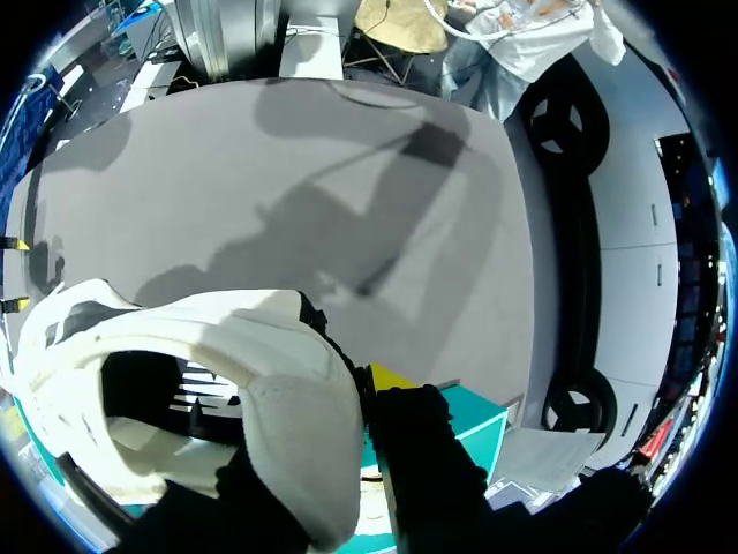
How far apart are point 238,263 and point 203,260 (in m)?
0.057

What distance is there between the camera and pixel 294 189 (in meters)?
0.348

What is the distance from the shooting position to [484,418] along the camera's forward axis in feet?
0.952

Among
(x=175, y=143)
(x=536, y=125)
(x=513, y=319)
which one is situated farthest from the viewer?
(x=536, y=125)

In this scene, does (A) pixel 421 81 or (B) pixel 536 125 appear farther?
(B) pixel 536 125

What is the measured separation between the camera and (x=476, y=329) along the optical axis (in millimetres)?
442

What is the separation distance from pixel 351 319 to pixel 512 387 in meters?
0.466

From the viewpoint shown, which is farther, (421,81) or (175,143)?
(421,81)

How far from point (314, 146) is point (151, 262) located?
1.072 ft

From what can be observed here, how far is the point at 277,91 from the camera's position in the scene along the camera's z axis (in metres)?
0.337

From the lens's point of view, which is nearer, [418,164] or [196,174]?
[196,174]

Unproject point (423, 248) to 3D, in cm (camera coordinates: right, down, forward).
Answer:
(10.7, -4.8, 40.9)

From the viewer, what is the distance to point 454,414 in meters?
0.319

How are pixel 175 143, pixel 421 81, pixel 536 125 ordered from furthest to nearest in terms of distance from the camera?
pixel 536 125, pixel 421 81, pixel 175 143

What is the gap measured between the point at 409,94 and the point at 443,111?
8.7cm

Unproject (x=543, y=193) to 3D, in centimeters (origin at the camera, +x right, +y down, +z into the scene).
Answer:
(159.8, -73.1, 160.9)

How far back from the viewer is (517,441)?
42.4 centimetres

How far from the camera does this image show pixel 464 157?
1.465 ft

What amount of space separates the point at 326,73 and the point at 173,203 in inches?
25.46

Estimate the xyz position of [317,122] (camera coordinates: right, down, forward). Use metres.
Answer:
(-0.076, -0.266, 0.359)

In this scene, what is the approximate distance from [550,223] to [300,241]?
7.126ft

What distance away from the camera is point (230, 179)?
1.044 feet

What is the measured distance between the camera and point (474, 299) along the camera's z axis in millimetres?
441
